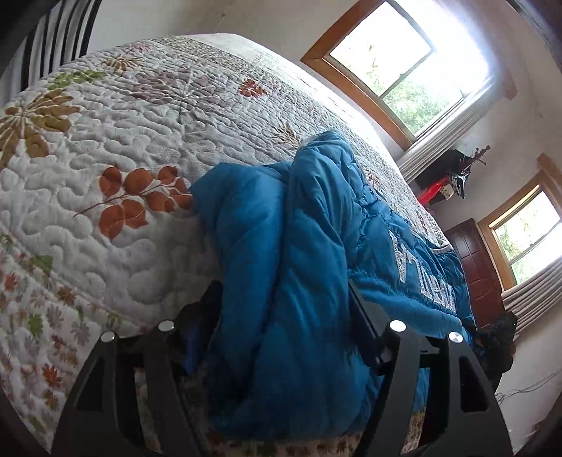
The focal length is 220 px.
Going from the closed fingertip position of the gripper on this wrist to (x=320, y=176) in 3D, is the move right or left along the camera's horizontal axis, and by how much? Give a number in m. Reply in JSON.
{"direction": "right", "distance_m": 0.024}

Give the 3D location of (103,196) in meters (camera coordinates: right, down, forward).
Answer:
(-0.125, -0.024, 0.111)

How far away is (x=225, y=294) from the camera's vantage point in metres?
0.090

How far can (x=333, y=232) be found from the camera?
0.360 feet

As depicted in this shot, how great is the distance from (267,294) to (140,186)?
0.123 m

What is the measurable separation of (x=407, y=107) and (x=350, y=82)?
723 mm

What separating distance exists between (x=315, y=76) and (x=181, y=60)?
1.718m

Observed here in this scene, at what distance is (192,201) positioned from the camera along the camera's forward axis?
153 millimetres

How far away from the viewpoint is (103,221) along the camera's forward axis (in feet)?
0.342

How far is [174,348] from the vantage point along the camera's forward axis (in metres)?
0.063

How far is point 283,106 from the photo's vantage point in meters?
0.382

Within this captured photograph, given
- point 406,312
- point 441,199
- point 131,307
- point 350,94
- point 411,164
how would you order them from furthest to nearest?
1. point 441,199
2. point 411,164
3. point 350,94
4. point 406,312
5. point 131,307

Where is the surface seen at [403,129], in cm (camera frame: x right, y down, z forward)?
(131.8, -110.6, 190.7)

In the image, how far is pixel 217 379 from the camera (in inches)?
3.18

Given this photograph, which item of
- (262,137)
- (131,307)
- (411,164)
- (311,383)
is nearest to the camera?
(311,383)

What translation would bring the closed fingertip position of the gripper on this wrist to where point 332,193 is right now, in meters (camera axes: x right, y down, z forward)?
(0.033, -0.059, 0.004)

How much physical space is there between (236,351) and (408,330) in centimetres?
6.9

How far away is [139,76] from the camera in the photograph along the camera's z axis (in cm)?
19.4

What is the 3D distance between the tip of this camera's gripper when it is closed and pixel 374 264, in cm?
7.6

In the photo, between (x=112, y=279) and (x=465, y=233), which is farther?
(x=465, y=233)

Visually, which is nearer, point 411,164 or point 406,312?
point 406,312

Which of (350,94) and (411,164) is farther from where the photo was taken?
(411,164)

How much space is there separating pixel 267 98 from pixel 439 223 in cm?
299.0

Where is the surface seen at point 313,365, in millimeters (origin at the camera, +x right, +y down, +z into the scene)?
(12, 54, 74)

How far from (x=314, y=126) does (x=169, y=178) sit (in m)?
0.354

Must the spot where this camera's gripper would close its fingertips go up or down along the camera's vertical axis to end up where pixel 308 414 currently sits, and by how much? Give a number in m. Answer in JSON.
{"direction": "down", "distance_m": 0.039}

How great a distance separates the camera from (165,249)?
124mm
